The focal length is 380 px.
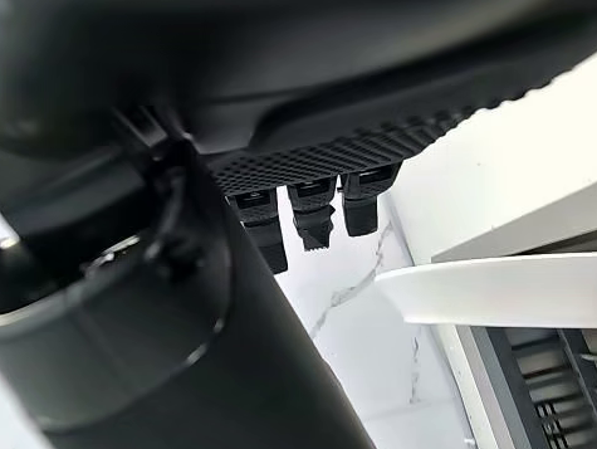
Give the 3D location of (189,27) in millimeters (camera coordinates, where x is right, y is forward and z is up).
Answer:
(-14, 48, 25)

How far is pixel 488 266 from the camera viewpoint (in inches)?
7.60

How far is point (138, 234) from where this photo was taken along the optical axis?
0.059 metres

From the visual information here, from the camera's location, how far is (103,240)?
0.196 ft

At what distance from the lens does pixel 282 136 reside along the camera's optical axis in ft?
0.227

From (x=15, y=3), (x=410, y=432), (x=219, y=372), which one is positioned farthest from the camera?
(x=410, y=432)

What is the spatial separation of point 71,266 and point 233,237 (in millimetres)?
27

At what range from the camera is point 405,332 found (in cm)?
52.1

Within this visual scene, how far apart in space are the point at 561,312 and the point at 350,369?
0.377 m

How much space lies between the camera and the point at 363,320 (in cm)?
52.7

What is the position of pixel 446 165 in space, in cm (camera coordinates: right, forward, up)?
(16.1, 42.8, 6.5)

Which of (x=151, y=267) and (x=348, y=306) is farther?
(x=348, y=306)

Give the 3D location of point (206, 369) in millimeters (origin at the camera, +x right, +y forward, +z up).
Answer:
(-15, 60, -23)

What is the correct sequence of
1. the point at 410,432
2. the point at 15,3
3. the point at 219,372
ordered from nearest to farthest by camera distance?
the point at 15,3 → the point at 219,372 → the point at 410,432

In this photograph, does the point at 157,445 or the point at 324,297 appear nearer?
the point at 157,445

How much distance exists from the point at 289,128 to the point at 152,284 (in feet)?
0.114

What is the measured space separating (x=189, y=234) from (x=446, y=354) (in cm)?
52.4

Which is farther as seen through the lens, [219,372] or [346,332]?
[346,332]

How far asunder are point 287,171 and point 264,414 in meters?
0.051

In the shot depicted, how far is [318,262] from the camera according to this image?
53.7cm

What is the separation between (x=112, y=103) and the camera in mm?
52

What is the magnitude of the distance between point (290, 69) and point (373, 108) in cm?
1.8

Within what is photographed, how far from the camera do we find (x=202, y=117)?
0.061 m
